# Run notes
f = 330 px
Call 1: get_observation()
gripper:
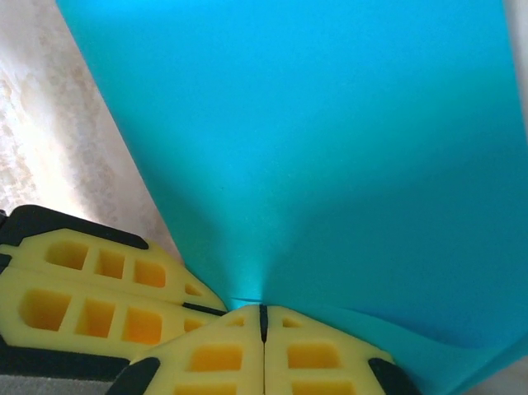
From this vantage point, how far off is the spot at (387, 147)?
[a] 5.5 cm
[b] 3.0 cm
[a] 5.5 cm
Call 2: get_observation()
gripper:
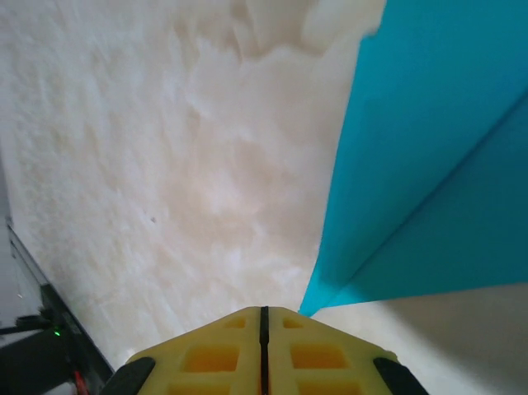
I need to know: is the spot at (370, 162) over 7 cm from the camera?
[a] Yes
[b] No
[a] Yes
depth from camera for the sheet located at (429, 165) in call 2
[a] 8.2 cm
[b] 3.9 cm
[a] 8.2 cm
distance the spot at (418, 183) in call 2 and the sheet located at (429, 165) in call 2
0.5 cm
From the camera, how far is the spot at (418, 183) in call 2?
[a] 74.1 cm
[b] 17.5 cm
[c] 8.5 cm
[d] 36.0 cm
[c] 8.5 cm
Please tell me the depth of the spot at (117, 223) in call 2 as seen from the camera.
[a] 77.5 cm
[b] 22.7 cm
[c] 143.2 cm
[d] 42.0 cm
[b] 22.7 cm
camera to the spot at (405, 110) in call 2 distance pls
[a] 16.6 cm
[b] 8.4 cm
[b] 8.4 cm
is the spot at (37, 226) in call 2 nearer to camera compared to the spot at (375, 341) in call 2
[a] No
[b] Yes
[a] No
